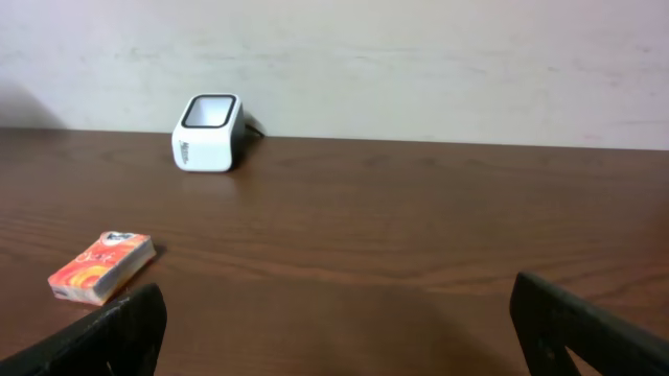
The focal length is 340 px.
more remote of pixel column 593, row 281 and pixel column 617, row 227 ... pixel column 617, row 227
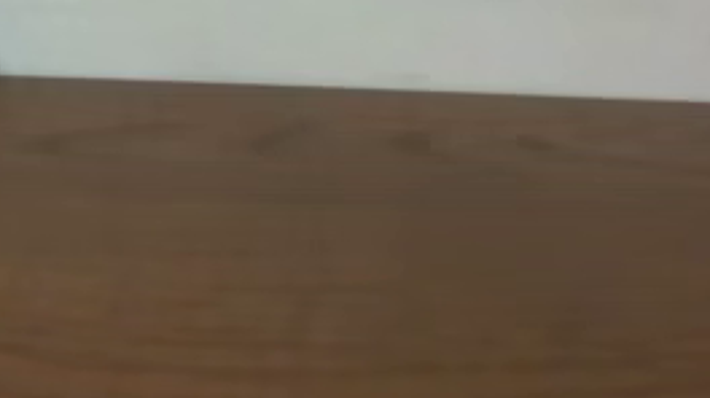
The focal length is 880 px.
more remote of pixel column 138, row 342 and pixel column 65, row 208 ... pixel column 65, row 208
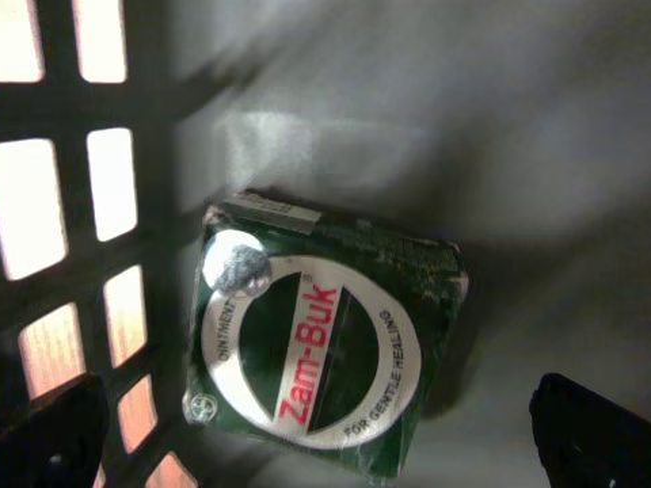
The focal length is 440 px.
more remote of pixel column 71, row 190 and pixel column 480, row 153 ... pixel column 480, row 153
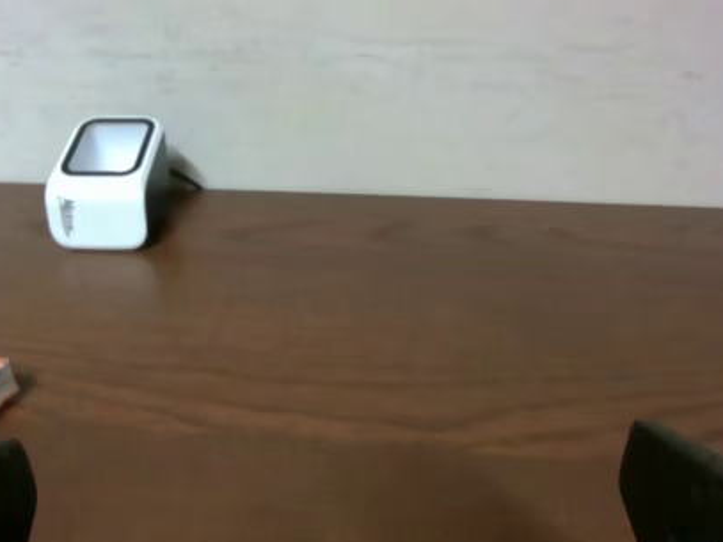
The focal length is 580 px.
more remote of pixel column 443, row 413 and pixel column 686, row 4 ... pixel column 686, row 4
